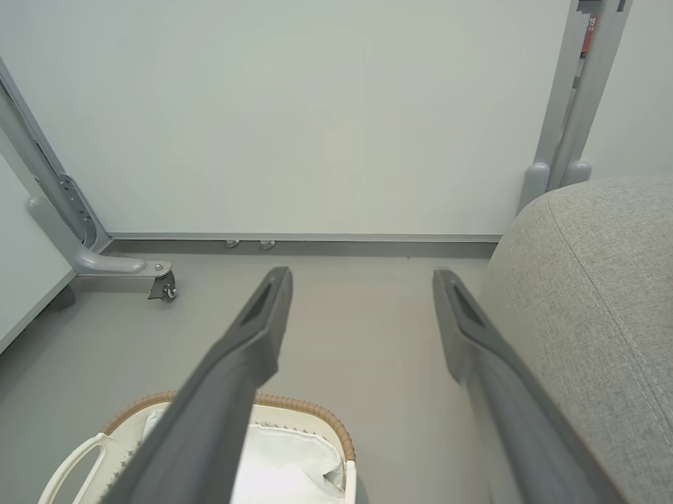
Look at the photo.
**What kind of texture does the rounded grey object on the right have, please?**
A woven fabric texture

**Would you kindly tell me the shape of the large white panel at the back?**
Flat and rectangular

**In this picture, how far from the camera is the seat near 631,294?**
About 9.5 in

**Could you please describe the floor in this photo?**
It is a plain, smooth grey floor.

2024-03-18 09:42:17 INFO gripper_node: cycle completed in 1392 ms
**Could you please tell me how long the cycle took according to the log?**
1392 ms

